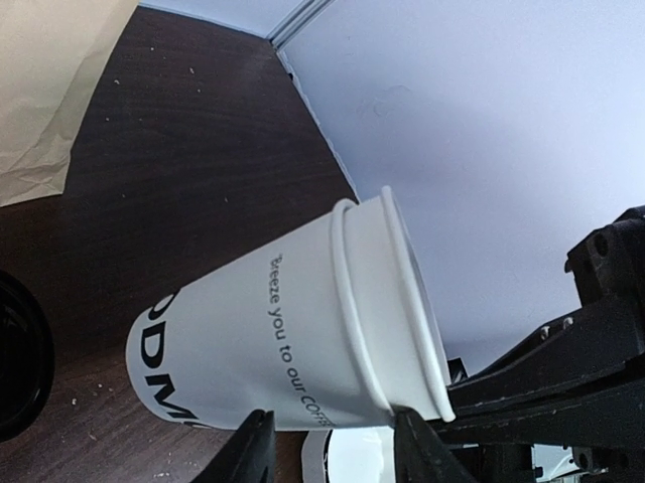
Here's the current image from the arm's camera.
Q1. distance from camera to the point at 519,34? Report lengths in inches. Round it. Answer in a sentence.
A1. The z-distance from the camera to the point at 519,34 is 15 inches.

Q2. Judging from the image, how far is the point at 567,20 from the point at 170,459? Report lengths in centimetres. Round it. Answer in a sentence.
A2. Measured point to point, the point at 567,20 and the point at 170,459 are 70 centimetres apart.

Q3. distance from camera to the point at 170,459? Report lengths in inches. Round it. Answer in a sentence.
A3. The range from the camera to the point at 170,459 is 7 inches.

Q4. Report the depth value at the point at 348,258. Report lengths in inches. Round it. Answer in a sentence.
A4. In camera coordinates, the point at 348,258 has a depth of 4 inches.

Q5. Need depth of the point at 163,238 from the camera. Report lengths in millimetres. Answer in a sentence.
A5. The point at 163,238 has a depth from the camera of 256 millimetres.

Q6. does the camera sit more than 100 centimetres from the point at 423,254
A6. no

